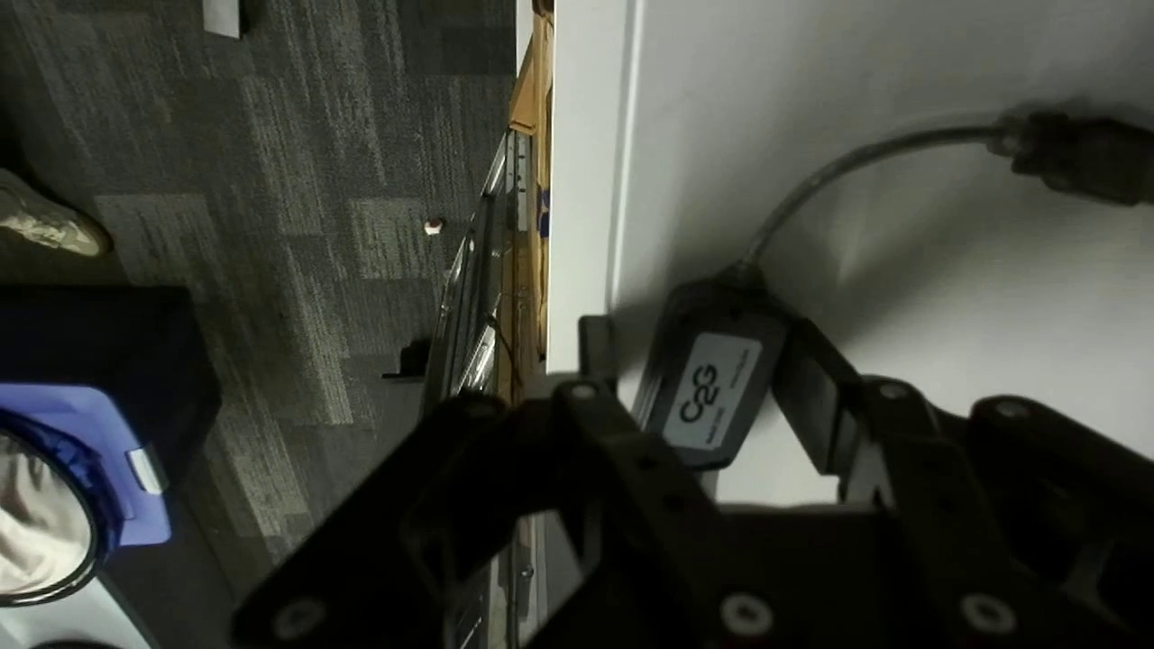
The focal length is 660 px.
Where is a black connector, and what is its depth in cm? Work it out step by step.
Position in the image: (1087, 156)
Edges: (1068, 192), (1083, 120)
Size in the image = √((1083 - 1068)² + (192 - 120)²) = 74 px
Actual size ≈ 1.4 cm
Depth = focal length · actual size / size in the image = 660 · 1.4 / 74 = 12.5 cm
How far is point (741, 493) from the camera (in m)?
0.20
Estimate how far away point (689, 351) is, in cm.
15.2
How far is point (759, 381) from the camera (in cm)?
15.8
